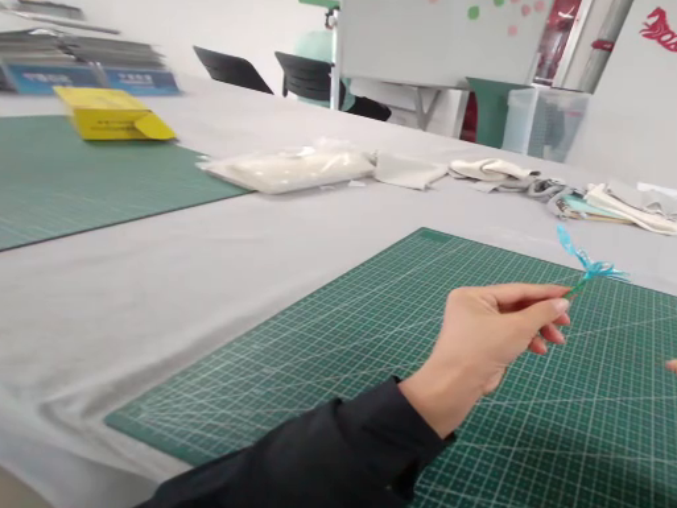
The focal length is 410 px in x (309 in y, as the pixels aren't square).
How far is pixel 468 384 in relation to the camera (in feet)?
0.74

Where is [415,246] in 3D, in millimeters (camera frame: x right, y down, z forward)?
(108, -14, 580)

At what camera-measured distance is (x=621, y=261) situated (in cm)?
55.2

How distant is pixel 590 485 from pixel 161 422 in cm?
30.6

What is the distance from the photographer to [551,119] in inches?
89.99

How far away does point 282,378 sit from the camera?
369 millimetres

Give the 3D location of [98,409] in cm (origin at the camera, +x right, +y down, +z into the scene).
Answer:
(-15.7, 14.4, 36.2)

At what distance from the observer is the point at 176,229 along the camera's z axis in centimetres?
63.1

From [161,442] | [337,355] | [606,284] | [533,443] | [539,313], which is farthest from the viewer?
[606,284]

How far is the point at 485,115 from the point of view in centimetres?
230.4

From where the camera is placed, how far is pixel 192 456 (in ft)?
1.03

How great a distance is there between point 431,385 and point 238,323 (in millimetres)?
258

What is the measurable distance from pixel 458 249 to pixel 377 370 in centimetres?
27.3

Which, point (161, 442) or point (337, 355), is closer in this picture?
point (161, 442)

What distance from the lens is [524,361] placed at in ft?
1.17

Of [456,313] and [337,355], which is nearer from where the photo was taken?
[456,313]

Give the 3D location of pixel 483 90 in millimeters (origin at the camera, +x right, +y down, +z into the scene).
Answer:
(836, -1293, 2308)

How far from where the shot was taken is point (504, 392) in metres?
0.33

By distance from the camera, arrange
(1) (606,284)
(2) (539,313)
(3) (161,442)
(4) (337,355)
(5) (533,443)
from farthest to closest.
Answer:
(1) (606,284), (4) (337,355), (3) (161,442), (5) (533,443), (2) (539,313)

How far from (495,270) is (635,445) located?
0.982ft

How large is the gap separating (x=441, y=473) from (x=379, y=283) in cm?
27.5

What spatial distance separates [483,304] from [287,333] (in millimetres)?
219

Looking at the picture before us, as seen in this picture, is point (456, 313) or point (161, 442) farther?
point (161, 442)
